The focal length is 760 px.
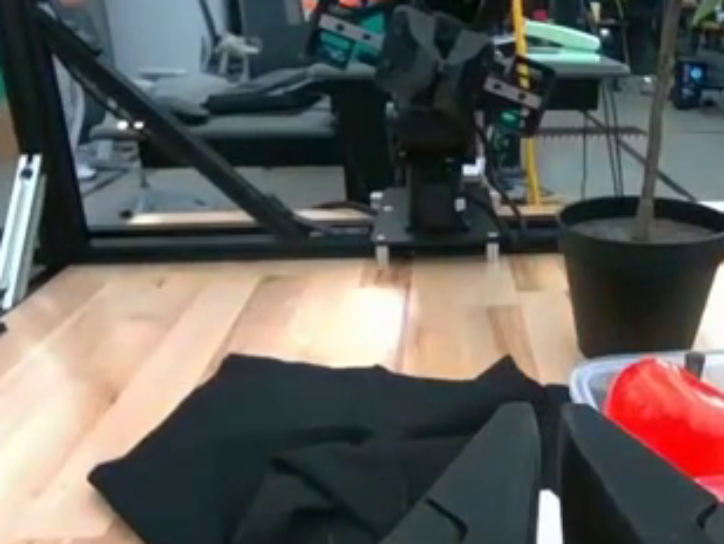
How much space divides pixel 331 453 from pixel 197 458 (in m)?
0.08

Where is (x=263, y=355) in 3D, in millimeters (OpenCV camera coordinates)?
(-69, 61, 566)

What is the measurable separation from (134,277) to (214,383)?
25.6cm

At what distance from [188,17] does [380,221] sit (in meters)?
4.40

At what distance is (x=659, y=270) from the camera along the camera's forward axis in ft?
1.49

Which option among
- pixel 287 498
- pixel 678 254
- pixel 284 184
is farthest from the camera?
pixel 284 184

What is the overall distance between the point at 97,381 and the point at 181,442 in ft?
0.39

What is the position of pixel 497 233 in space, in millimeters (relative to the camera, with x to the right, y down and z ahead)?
(136, -38, 742)

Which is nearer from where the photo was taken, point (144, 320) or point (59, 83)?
point (144, 320)

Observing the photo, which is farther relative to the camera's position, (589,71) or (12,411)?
(589,71)

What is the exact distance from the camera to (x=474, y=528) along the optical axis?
0.07 meters

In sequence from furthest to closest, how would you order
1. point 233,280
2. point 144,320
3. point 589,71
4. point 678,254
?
1. point 589,71
2. point 233,280
3. point 144,320
4. point 678,254

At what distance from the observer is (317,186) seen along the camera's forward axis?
3.809ft

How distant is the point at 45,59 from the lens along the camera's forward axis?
72.5 cm

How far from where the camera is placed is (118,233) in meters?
0.82

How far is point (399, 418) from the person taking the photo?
44.8cm

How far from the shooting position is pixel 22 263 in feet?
2.32

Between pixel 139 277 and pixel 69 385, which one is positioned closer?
pixel 69 385

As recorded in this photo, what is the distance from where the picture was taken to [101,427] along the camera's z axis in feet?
1.59

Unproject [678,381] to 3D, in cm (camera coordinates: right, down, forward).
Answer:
(12.0, 4.1, 27.3)

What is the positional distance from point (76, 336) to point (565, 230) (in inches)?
15.03

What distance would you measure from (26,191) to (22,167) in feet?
0.08

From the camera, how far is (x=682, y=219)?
538 millimetres
